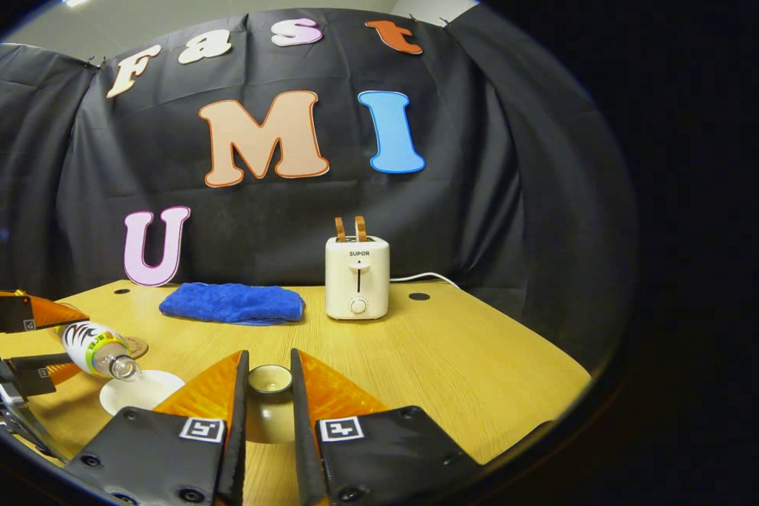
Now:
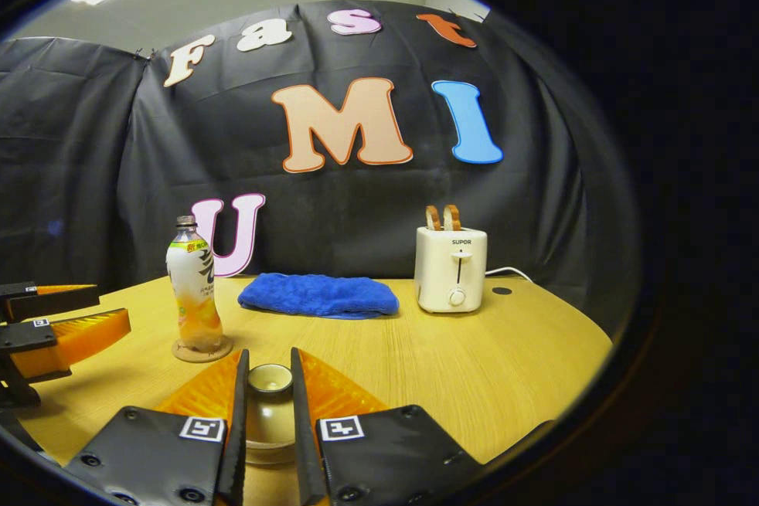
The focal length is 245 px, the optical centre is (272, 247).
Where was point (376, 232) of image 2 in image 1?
[293, 242]
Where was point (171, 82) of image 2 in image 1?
[114, 93]
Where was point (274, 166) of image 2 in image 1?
[198, 180]
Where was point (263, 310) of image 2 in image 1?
[180, 318]
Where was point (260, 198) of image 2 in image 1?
[186, 210]
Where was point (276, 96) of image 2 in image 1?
[203, 111]
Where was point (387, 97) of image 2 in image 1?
[309, 110]
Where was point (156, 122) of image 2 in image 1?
[96, 134]
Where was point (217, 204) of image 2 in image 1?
[147, 216]
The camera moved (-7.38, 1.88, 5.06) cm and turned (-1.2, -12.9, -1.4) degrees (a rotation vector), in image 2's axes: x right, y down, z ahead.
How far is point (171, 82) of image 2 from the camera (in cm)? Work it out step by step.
Same point in image 1: (114, 93)
Lens distortion: too large to triangulate
Depth by eye ≈ 86.0 cm
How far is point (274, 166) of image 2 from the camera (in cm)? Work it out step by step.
Same point in image 1: (198, 180)
Lens distortion: too large to triangulate
Depth by eye ≈ 76.3 cm
